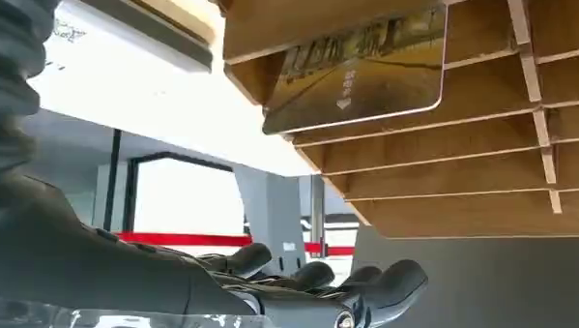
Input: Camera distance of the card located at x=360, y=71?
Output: 0.122 meters
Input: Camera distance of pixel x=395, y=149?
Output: 0.194 meters
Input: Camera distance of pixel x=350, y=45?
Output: 0.131 meters
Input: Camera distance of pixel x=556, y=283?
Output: 0.267 meters
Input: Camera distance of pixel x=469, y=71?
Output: 0.159 meters
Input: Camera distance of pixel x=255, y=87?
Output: 0.177 meters
